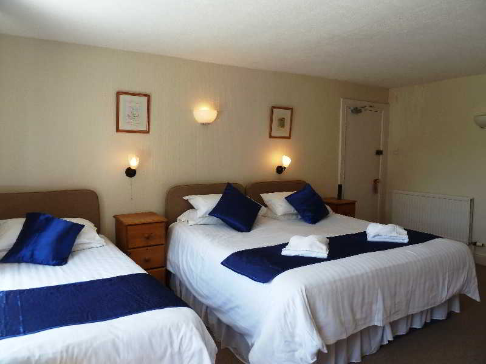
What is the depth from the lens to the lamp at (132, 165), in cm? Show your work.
Edge pixels: (134, 155), (129, 178)
True size across the view ≈ 22.5 cm
Apparent size = √((134 - 129)² + (178 - 155)²) = 24 px
Focal length ≈ 350 px
Distance = focal length × true size / apparent size = 350 × 22.5 / 24 = 328.1 cm
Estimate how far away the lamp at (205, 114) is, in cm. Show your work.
Edge pixels: (192, 114), (217, 114)
True size across the view ≈ 27.3 cm
Apparent size = 217 - 192 = 25 px
Distance = focal length × true size / apparent size = 350 × 27.3 / 25 = 382.2 cm
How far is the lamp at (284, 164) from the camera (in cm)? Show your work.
Edge pixels: (288, 156), (278, 174)
True size across the view ≈ 25.8 cm
Apparent size = √((288 - 278)² + (174 - 156)²) = 21 px
Distance = focal length × true size / apparent size = 350 × 25.8 / 21 = 430.0 cm
